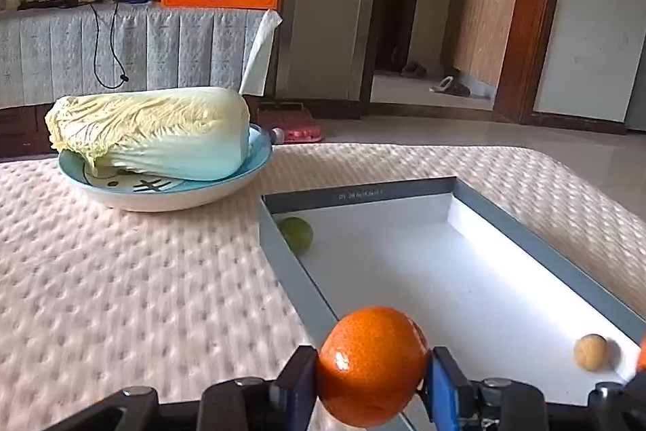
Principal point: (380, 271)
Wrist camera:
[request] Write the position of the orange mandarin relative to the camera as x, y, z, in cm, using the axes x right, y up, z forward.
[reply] (0.0, -3.4, 13.7)
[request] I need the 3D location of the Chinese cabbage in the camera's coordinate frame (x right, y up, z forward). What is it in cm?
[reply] (-19.0, 8.5, 40.1)
